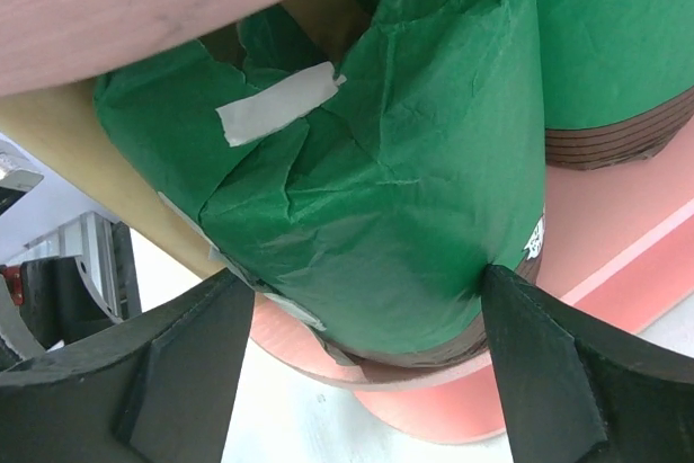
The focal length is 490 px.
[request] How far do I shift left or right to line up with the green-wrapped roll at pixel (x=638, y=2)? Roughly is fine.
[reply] That's 7 centimeters to the right.
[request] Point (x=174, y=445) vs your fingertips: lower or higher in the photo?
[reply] In the photo, point (x=174, y=445) appears lower than the fingertips.
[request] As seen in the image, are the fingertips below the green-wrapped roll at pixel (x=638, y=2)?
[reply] Yes.
